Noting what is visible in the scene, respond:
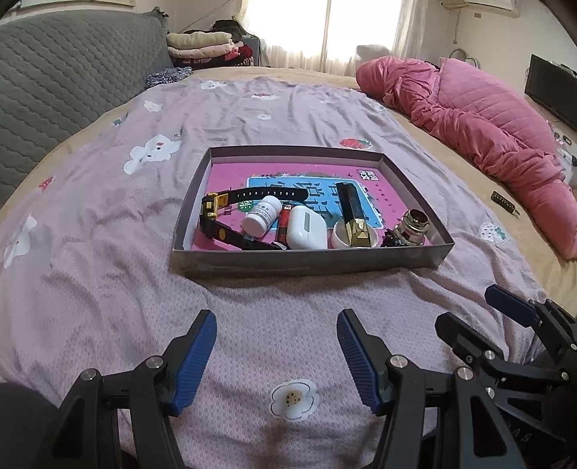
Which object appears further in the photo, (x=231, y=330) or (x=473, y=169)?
(x=473, y=169)

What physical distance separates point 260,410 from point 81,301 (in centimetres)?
20.0

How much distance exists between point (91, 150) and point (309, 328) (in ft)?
1.862

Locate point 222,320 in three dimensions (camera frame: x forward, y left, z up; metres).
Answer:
(0.193, 0.056, -0.074)

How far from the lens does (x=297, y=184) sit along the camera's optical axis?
34.1 cm

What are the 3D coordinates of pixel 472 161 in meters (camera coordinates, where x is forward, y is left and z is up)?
(0.614, -0.624, 0.259)

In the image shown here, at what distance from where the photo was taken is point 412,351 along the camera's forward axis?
0.593 feet

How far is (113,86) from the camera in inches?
28.17

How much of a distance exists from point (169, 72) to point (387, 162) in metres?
1.431

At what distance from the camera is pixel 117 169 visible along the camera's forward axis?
34.3 centimetres

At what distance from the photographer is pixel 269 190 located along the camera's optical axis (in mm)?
295

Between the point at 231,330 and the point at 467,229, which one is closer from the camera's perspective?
the point at 231,330

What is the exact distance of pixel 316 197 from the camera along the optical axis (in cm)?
32.2

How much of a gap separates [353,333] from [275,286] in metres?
0.138

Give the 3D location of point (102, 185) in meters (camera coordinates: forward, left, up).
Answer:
(0.309, 0.306, 0.088)

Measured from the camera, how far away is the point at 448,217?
13.64 inches

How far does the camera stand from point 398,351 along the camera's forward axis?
17.9cm

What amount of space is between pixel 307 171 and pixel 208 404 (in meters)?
0.337

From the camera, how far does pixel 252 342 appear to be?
18.2cm

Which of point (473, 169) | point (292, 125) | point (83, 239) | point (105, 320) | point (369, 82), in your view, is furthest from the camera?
point (369, 82)

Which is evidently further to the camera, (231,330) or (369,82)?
(369,82)

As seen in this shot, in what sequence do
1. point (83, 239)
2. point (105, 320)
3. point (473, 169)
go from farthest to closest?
point (473, 169)
point (83, 239)
point (105, 320)

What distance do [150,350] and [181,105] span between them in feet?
2.302
